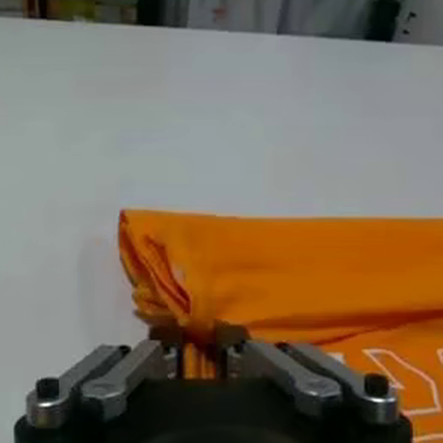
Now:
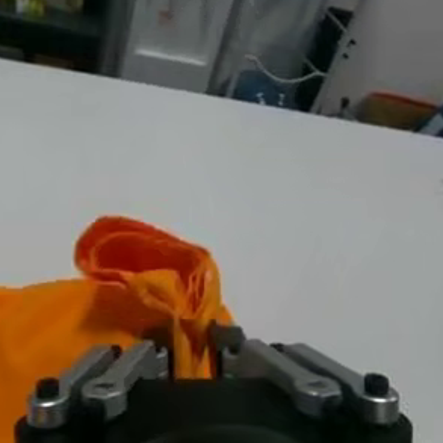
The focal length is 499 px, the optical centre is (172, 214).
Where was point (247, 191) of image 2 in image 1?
[355, 100]
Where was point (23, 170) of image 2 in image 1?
[130, 95]
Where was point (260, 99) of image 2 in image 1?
hidden
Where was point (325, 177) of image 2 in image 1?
[433, 87]
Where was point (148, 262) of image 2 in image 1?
moved
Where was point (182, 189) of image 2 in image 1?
[289, 102]
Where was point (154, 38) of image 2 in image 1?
hidden
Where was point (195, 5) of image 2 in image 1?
out of view
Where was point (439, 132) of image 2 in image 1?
out of view
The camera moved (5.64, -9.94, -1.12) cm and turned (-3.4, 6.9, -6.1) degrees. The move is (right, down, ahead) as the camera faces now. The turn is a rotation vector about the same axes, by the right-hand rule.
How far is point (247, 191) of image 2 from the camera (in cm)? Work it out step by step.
Match in image 1: (355, 100)
Lens distortion: small
Without the rotation = (355, 100) rotated by (3.4, -6.9, 6.1) degrees = (304, 90)
Shift in y = 90 − 191 = -101 px
Pixels from centre = 90 − 214 = -124 px
Depth = (focal length × move down − pixels from centre × move ahead) / shift = (499 × (-9.94) − (-124) × (-1.12)) / (-101) = (-4960.06 − 138.88) / (-101) = -5098.94 / (-101) = 50.5 cm
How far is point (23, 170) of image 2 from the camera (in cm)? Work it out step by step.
Match in image 1: (130, 95)
Lens distortion: small
Without the rotation = (130, 95) rotated by (3.4, -6.9, 6.1) degrees = (82, 54)
Shift in y = 54 − 170 = -116 px
Pixels from centre = 54 − 214 = -160 px
Depth = (focal length × move down − pixels from centre × move ahead) / shift = (499 × (-9.94) − (-160) × (-1.12)) / (-116) = (-4960.06 − 179.2) / (-116) = -5139.26 / (-116) = 44.3 cm
